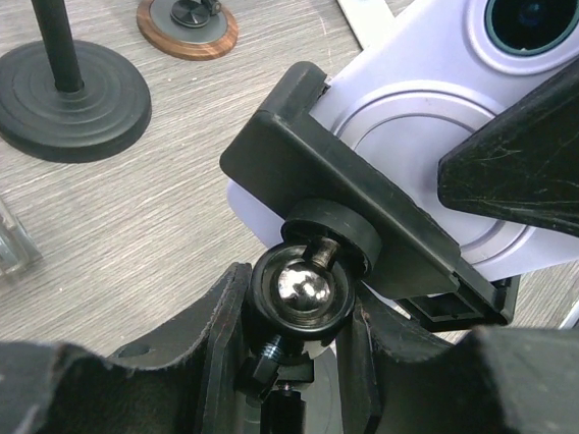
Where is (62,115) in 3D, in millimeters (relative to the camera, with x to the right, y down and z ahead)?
(-160, -71, 288)

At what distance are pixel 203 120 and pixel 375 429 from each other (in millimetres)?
309

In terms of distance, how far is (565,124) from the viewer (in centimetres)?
7.5

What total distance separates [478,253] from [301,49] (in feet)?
1.201

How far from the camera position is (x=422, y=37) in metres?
0.087

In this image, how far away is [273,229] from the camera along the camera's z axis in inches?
5.75

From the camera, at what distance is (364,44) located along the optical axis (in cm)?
44.8

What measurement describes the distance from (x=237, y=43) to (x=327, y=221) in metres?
0.351

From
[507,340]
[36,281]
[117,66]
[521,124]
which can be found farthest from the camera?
[117,66]

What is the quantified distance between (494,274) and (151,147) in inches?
10.75

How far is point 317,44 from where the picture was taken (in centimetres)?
43.4

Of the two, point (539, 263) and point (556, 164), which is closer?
point (556, 164)

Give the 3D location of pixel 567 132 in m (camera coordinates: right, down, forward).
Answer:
(0.054, -0.016, 0.075)

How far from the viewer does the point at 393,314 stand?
9.8cm

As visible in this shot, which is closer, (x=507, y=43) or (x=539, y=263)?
(x=507, y=43)

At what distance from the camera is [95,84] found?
12.10 inches

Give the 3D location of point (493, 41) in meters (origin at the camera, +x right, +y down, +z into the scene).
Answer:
(0.041, -0.036, 0.080)

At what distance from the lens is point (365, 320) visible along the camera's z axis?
0.094 meters

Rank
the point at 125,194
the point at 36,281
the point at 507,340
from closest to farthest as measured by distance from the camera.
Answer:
the point at 507,340 → the point at 36,281 → the point at 125,194

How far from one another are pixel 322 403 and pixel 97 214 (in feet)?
0.652

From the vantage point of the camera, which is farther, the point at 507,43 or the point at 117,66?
the point at 117,66

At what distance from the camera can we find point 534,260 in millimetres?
105

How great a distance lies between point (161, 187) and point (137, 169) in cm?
2.3
